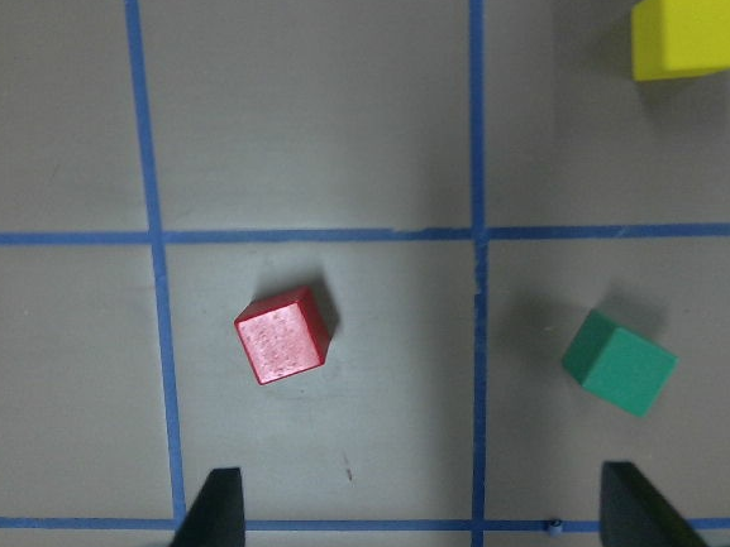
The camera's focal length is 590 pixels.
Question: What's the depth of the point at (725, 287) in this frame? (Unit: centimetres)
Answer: 43.6

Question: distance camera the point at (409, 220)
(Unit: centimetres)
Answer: 43.2

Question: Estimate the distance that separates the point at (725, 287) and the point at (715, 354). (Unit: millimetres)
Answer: 52

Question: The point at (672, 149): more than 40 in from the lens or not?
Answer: no

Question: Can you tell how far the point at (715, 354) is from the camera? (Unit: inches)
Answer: 17.5

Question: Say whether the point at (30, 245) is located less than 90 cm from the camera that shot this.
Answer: yes

